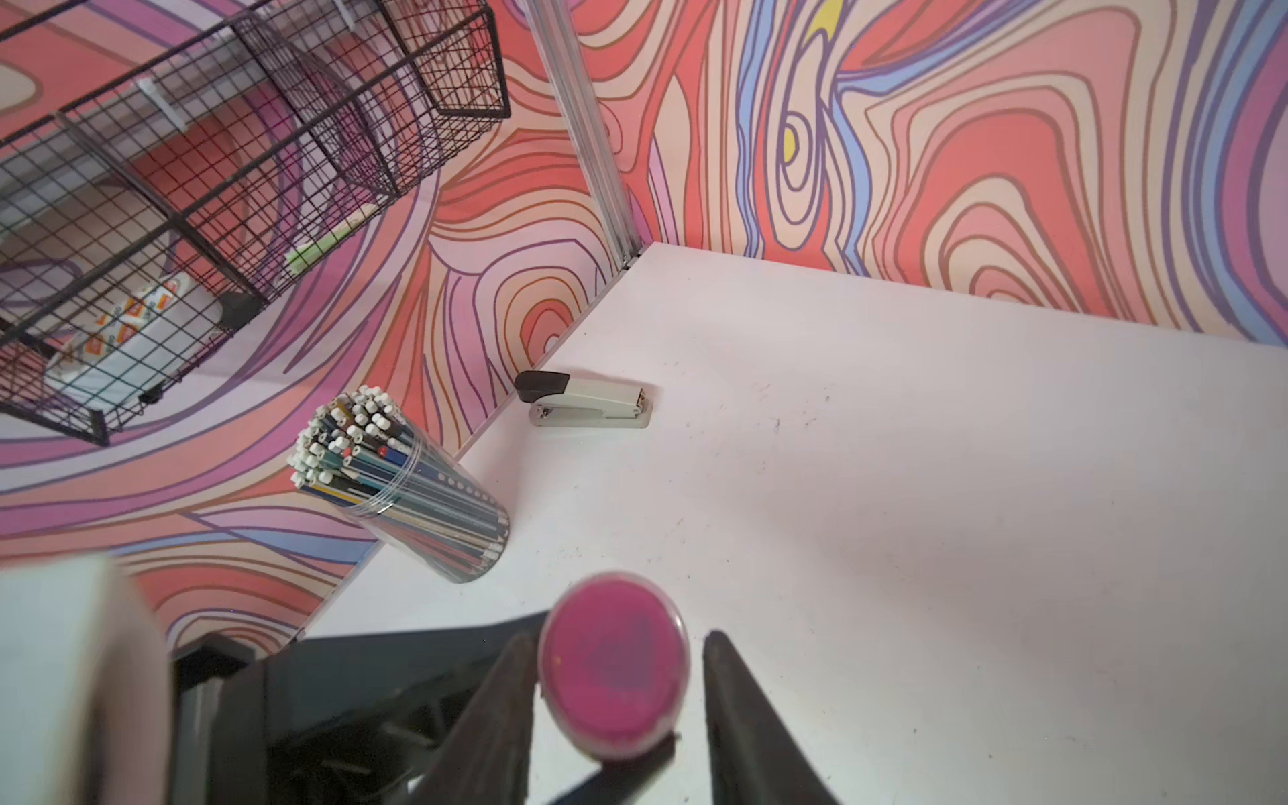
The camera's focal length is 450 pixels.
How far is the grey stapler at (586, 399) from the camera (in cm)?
50.3
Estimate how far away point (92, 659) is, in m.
0.062
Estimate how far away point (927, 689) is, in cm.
28.1
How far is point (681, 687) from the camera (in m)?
0.100
